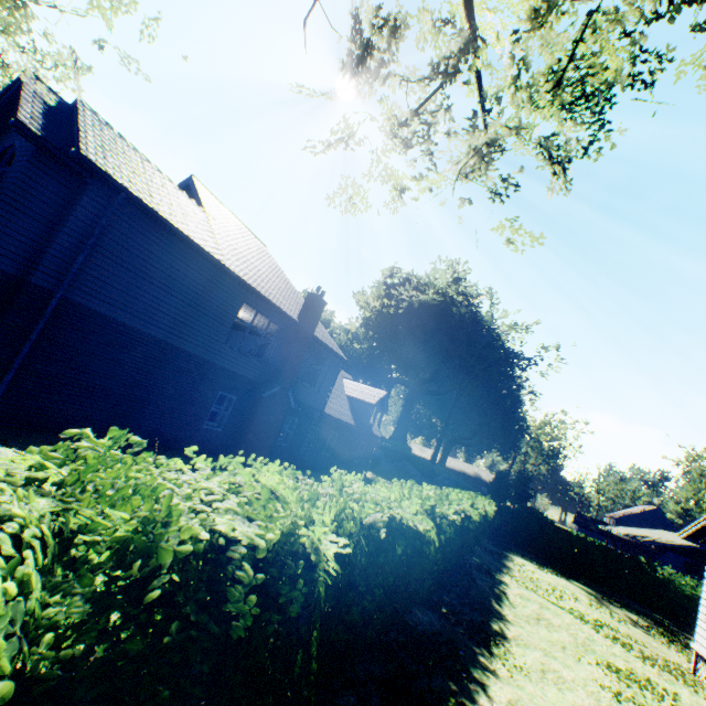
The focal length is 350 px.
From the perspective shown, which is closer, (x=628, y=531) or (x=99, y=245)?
(x=99, y=245)

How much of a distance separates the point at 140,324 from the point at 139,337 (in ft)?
1.30

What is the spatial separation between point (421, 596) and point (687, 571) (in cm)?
3114

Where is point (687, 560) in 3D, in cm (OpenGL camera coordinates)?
(2534, -1574, -2672)

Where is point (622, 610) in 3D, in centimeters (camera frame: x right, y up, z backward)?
(1325, -1266, -1734)

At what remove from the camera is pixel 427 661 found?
6184 millimetres

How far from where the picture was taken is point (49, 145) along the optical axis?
8.40 metres

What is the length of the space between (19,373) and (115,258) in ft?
12.7

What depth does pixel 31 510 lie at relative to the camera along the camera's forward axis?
5.82 ft

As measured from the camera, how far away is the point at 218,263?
41.8 feet

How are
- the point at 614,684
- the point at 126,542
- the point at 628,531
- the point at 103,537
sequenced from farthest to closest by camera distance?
the point at 628,531, the point at 614,684, the point at 103,537, the point at 126,542

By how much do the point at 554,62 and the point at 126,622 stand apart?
19.9 ft

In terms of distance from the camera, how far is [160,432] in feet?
42.0

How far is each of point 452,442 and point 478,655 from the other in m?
64.6

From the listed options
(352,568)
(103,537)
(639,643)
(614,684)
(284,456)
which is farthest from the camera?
(284,456)

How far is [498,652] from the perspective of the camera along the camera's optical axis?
828 cm

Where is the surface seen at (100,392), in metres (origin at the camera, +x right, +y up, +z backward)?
(-7.72, -1.20, -10.80)

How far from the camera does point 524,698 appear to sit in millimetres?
6395

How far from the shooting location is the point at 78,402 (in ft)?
34.0

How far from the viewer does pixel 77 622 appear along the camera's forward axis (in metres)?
1.83

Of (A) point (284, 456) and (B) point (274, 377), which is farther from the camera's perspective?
(A) point (284, 456)

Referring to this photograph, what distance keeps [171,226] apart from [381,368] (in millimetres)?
51685

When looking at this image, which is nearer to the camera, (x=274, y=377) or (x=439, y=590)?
(x=439, y=590)
